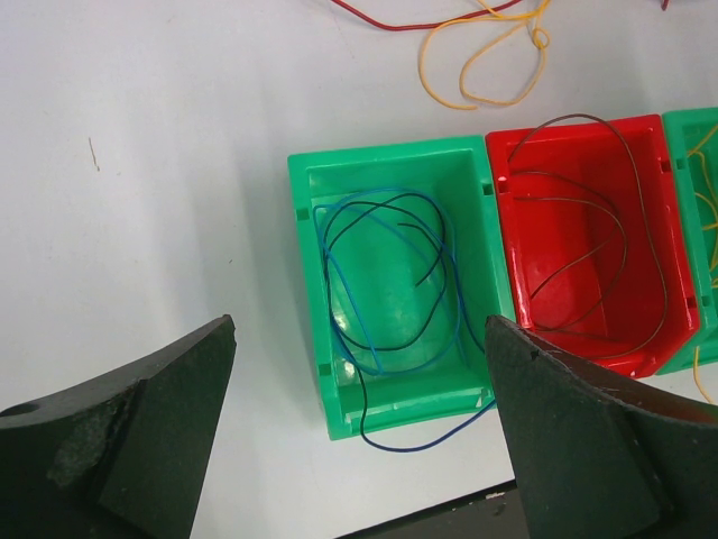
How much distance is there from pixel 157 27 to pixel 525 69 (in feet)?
0.950

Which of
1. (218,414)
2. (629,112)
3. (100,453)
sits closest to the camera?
(100,453)

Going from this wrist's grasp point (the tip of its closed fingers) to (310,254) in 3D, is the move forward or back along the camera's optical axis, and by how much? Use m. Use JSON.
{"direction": "forward", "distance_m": 0.103}

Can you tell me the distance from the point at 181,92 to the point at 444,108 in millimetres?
202

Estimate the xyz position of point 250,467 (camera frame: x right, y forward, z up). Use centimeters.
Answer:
(-8.1, 31.7, -14.1)

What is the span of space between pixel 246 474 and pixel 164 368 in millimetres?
254

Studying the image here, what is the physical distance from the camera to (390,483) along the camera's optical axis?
1.080 ft

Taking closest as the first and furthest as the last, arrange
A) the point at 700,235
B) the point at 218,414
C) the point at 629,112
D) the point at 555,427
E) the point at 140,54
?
the point at 555,427 < the point at 218,414 < the point at 700,235 < the point at 140,54 < the point at 629,112

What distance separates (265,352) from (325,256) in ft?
0.272

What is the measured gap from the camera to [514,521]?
1.105 feet

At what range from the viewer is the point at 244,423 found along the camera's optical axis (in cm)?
31.8

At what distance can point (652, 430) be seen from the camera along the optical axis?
6.4 centimetres

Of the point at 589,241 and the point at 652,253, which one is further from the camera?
the point at 589,241

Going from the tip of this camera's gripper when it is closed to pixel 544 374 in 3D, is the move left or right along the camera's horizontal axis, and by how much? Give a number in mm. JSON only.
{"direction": "right", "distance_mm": 44}

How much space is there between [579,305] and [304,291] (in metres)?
0.217

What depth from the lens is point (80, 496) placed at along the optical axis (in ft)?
0.227

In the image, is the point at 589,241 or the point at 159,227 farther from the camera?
the point at 589,241

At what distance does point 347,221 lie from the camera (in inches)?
12.85

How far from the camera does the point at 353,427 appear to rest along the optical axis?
0.279 meters

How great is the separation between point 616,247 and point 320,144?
0.235m

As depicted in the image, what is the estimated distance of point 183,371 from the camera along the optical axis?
0.108 meters

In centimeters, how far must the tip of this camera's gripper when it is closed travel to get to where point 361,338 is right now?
17.9

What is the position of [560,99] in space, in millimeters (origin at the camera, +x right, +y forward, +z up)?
(164, 361, 144)

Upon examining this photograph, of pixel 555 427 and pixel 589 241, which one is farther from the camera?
pixel 589 241

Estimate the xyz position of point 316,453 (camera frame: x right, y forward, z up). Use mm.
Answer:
(-34, 323, -133)

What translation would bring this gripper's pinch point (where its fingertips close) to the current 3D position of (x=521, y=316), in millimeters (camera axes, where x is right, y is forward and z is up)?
(98, 115, -8)

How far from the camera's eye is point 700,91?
377 mm
